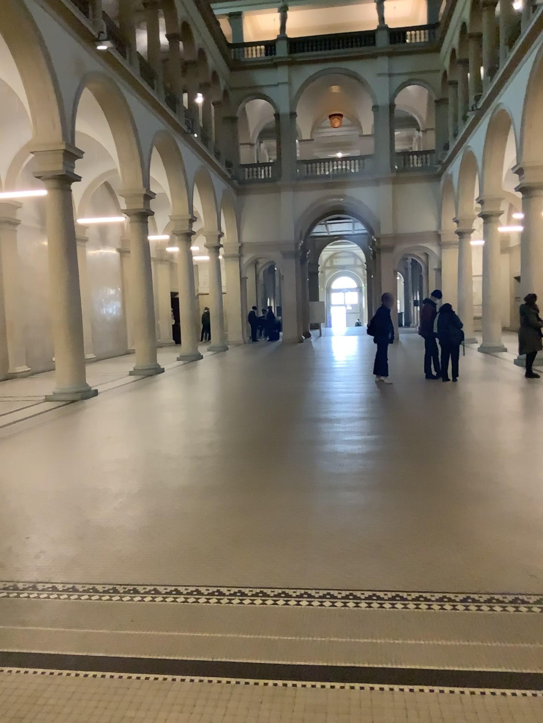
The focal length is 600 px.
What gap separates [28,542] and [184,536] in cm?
106

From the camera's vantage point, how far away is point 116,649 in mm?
2818

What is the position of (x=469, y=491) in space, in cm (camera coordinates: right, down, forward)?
(159, 110, 478)

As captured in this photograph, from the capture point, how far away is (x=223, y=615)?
10.1 feet

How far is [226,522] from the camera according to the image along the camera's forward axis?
14.4 ft

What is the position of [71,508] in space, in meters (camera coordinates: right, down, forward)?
(-1.57, 1.22, 4.70)

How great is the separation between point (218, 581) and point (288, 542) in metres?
0.68

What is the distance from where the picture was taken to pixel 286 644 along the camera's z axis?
2.79 meters

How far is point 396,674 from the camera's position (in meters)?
2.53

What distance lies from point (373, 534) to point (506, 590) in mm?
1025

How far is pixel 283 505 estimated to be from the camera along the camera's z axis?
184 inches

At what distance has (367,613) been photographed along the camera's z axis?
9.95 ft

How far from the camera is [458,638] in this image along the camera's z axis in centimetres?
279

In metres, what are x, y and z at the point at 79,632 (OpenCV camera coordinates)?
(-0.95, 1.38, 2.96)

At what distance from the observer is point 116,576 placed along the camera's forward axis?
356 centimetres
